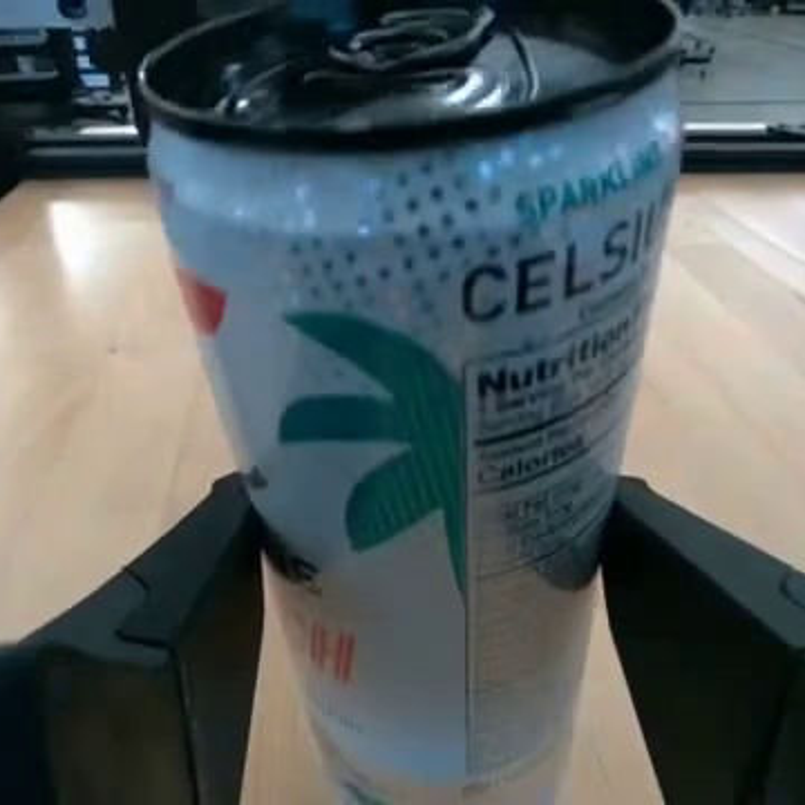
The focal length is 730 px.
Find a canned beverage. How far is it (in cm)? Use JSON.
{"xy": [414, 157], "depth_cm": 5.6}
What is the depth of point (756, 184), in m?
0.596
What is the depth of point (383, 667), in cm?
9.1
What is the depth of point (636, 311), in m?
0.071
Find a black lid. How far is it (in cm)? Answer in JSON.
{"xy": [390, 74], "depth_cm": 7.6}
